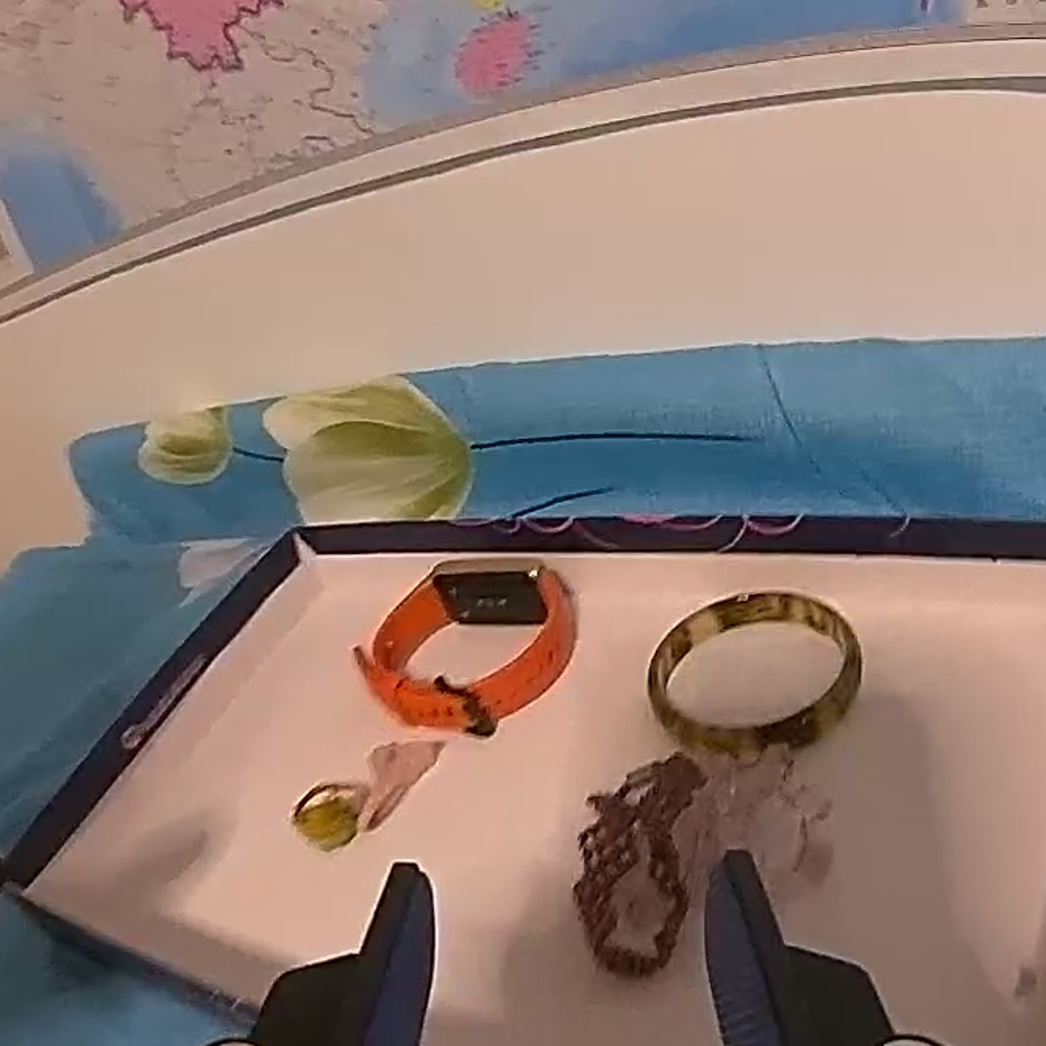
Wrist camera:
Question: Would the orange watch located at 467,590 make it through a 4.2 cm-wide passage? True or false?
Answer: False.

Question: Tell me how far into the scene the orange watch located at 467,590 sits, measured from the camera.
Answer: Somewhere near 32.3 cm.

